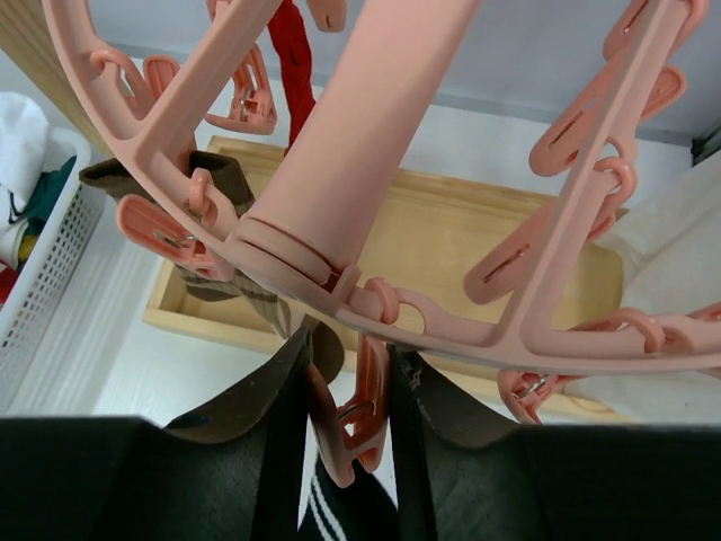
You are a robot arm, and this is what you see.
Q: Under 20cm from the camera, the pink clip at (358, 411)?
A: yes
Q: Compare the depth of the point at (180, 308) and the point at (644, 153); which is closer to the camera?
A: the point at (180, 308)
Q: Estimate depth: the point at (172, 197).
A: 11.3cm
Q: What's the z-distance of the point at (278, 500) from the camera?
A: 7.3cm
